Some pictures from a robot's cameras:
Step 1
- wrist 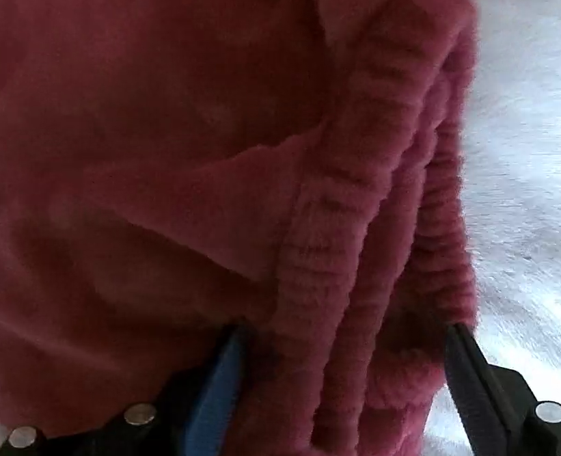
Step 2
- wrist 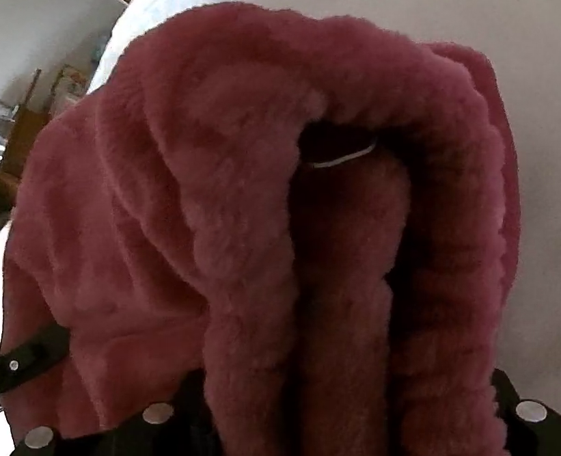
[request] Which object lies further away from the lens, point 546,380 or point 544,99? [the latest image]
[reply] Point 544,99
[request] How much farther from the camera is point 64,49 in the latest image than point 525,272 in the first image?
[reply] 2764 mm
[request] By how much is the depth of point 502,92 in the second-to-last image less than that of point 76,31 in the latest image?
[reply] 2830 mm
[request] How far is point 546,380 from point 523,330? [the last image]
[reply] 25 mm
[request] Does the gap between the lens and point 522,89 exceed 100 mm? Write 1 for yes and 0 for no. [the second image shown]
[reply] 1
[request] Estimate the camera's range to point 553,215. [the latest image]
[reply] 164 mm
